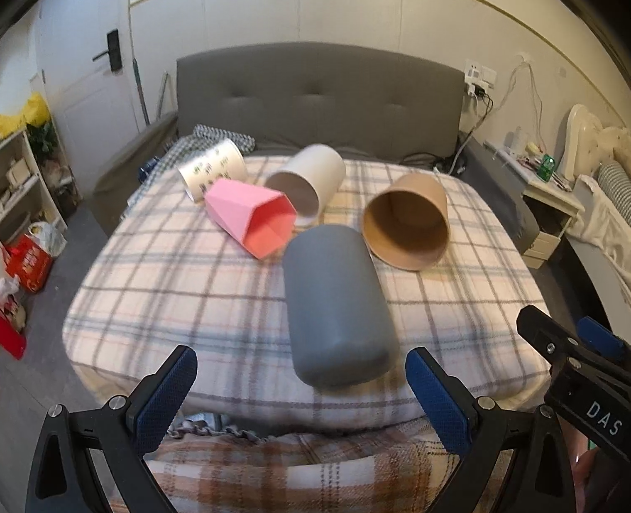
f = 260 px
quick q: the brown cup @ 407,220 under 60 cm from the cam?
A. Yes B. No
A
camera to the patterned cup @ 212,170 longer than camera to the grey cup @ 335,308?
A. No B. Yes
B
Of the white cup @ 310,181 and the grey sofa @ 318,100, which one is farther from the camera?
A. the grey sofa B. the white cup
A
